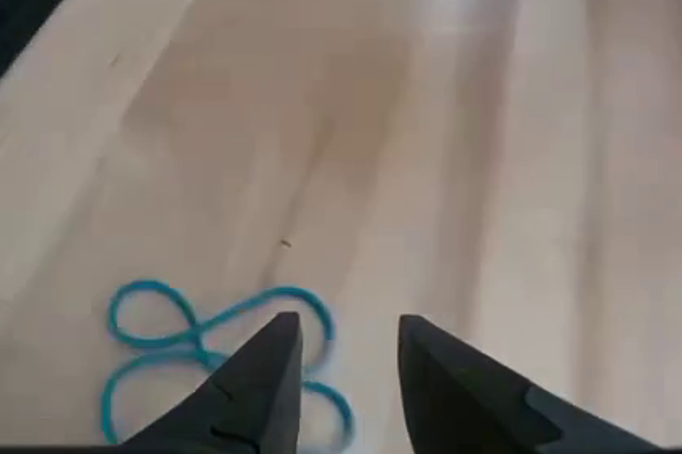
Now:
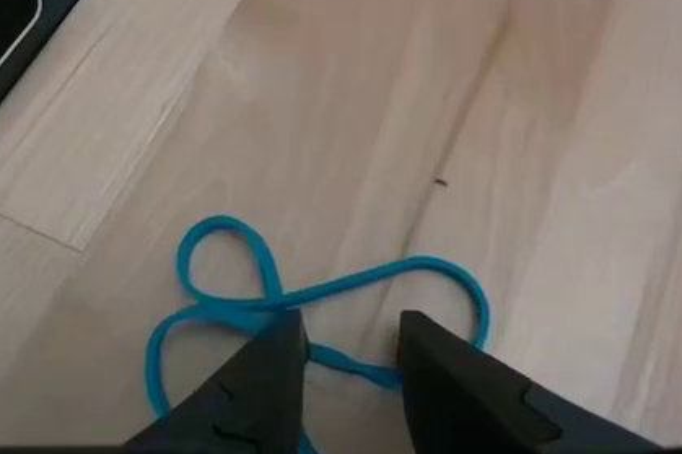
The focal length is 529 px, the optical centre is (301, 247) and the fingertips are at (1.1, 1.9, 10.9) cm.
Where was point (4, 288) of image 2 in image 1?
out of view
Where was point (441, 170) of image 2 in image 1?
[286, 235]
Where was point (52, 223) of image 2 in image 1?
out of view
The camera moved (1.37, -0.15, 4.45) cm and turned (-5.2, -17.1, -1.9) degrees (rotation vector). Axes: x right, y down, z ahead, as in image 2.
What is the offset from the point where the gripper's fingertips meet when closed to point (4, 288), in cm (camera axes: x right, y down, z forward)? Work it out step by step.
In image 1: out of view, so can't triangulate
Depth ≈ 10.9 cm
Right of the camera = (x − centre x) × depth ÷ focal length = (4 − 301) × 10.9 ÷ 529 = -6.1 cm
Down from the camera = (y − centre y) × depth ÷ focal length = (288 − 247) × 10.9 ÷ 529 = 0.8 cm
From the fingertips = (right, down, depth) − fingertips = (-6.1, 0.8, 10.9) − (1.1, 1.9, 10.9) = (-7.2, -1.1, 0.0) cm
Between the fingers? no
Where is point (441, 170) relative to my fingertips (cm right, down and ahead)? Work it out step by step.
In image 1: (286, 235)
Lens distortion: small
Corrected for the turn = (286, 235) rotated by (5.2, 17.1, 1.9) degrees = (449, 187)
Parallax in y = 187 − 170 = 17 px
Pixels from centre = 187 − 247 = -60 px
Depth = (focal length × move down − pixels from centre × move ahead) ÷ parallax = (529 × (-0.15) − (-60) × 4.45) ÷ 17 = (-79.35 − (-267)) ÷ 17 = 187.65 ÷ 17 = 11.0 cm
Right of the camera = (x − centre x) × depth ÷ focal length = (441 − 301) × 11.0 ÷ 529 = 2.9 cm
Down from the camera = (y − centre y) × depth ÷ focal length = (170 − 247) × 11.0 ÷ 529 = -1.6 cm
From the fingertips = (right, down, depth) − fingertips = (2.9, -1.6, 11.0) − (1.1, 1.9, 10.9) = (1.8, -3.5, 0.1) cm
Between the fingers? no
